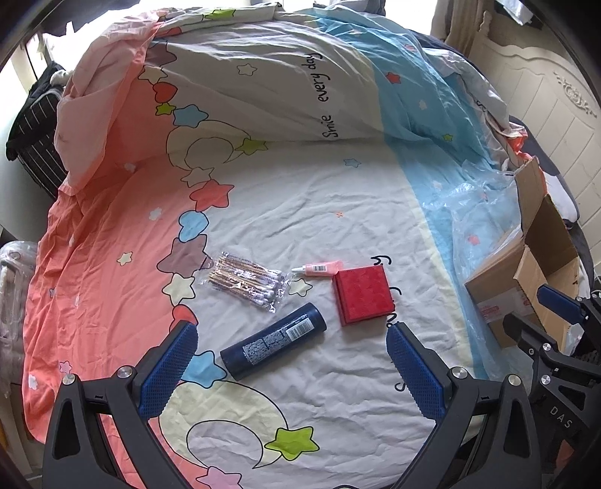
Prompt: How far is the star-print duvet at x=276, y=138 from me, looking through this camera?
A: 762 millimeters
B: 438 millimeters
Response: B

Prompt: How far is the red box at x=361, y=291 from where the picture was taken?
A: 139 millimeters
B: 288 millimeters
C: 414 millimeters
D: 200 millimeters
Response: B

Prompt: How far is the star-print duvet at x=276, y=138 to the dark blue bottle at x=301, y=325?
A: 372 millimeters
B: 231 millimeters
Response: A

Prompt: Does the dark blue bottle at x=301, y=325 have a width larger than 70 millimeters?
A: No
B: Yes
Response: A

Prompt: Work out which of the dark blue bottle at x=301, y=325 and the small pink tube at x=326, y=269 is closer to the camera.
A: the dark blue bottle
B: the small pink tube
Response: A

